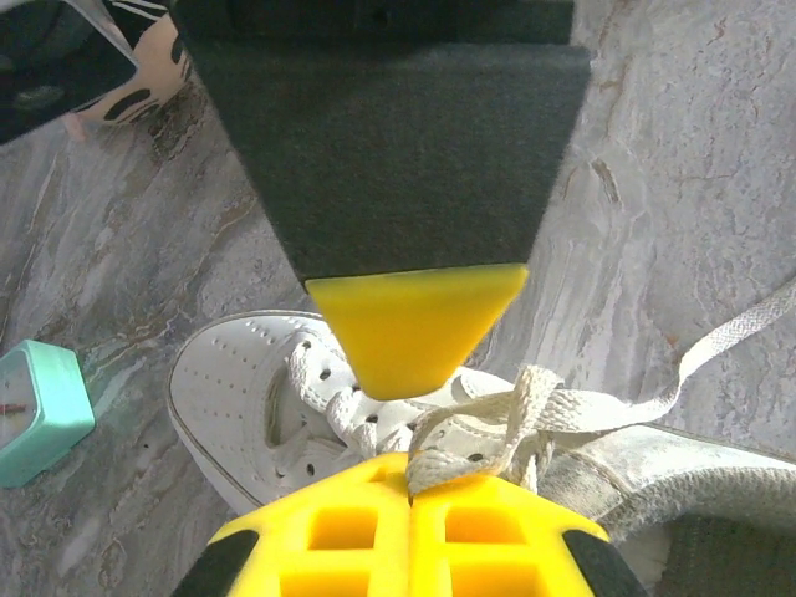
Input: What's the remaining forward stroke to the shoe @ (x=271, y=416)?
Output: The shoe @ (x=271, y=416): 6.3 cm.
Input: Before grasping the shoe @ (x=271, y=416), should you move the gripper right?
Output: nope
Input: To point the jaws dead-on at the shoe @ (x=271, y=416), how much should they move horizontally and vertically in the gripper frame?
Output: Shift 4.7 cm left and 3.5 cm down.
